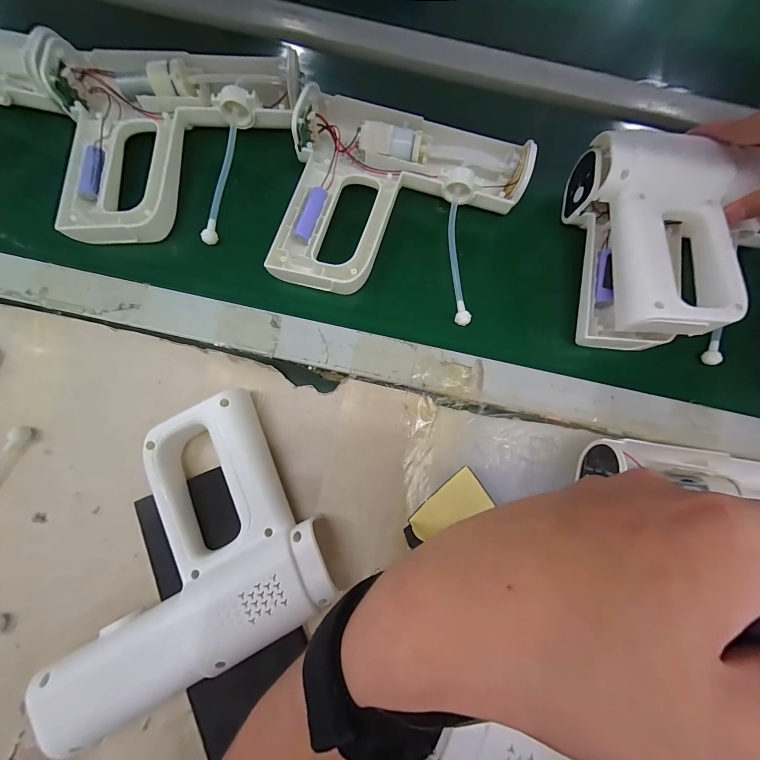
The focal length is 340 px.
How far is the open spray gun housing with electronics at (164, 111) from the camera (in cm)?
30.5
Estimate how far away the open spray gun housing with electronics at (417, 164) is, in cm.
31.2
